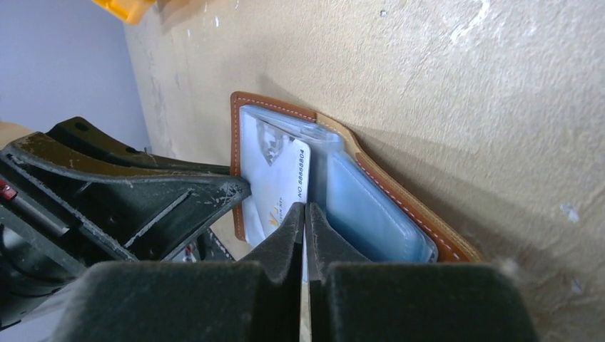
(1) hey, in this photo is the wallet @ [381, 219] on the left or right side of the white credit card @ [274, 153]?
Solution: Right.
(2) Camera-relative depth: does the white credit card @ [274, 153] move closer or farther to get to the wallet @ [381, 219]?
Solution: Closer.
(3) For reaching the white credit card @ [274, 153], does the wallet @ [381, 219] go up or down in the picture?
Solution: Up.
